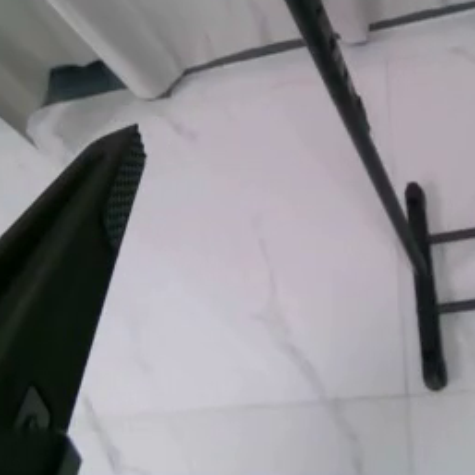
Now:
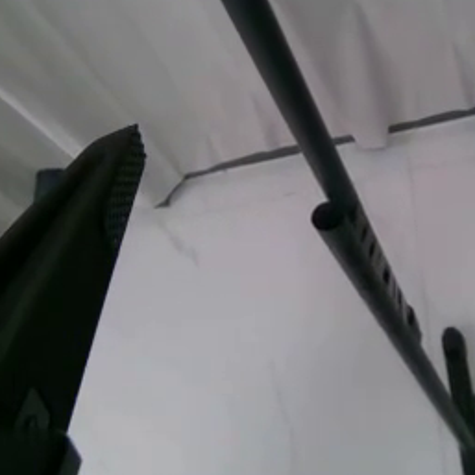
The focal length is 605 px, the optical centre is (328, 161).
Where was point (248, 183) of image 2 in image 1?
[243, 77]
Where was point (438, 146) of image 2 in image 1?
[414, 42]
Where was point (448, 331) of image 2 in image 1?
[411, 185]
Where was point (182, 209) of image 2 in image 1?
[181, 101]
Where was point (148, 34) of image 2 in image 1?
out of view
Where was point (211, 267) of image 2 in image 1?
[208, 145]
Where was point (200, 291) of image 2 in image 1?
[198, 165]
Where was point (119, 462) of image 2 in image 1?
[125, 300]
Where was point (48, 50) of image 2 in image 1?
out of view
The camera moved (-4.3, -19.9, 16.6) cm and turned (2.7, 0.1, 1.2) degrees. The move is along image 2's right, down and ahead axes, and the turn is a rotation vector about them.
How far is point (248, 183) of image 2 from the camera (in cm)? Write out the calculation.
In image 1: (243, 77)
Lens distortion: small
Corrected for the turn = (243, 77) rotated by (-2.7, -0.1, -1.2) degrees = (241, 108)
Parallax in y = 108 - 183 = -75 px
Pixels from centre = 108 - 161 = -53 px
Depth = (focal length * move down - pixels from centre * move ahead) / parallax = (605 * (-19.9) - (-53) * 16.6) / (-75) = (-12039.5 - (-879.8)) / (-75) = -11159.7 / (-75) = 148.8 cm
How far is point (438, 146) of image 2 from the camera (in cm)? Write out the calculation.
In image 1: (414, 42)
Lens distortion: small
Corrected for the turn = (414, 42) rotated by (-2.7, -0.1, -1.2) degrees = (410, 70)
Parallax in y = 70 - 146 = -76 px
Pixels from centre = 70 - 161 = -91 px
Depth = (focal length * move down - pixels from centre * move ahead) / parallax = (605 * (-19.9) - (-91) * 16.6) / (-76) = (-12039.5 - (-1510.6)) / (-76) = -10528.9 / (-76) = 138.5 cm
